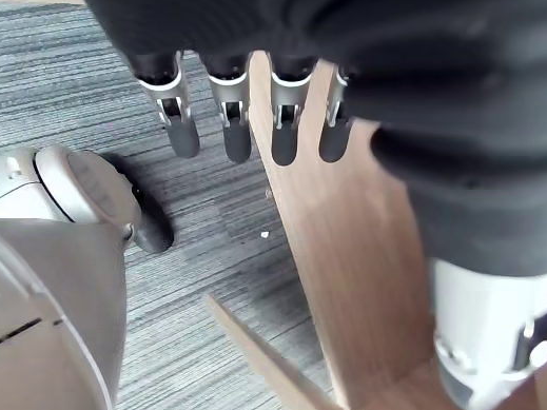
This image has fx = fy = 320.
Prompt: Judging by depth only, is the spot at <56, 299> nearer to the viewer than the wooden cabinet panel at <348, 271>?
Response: Yes.

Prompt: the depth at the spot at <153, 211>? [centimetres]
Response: 53.0 centimetres.

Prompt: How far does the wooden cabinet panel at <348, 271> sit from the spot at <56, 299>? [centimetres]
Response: 53.8 centimetres.

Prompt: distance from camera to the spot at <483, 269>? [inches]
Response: 1.8 inches.

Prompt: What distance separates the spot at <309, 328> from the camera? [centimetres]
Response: 66.5 centimetres.

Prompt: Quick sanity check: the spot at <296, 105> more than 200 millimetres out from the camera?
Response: No.

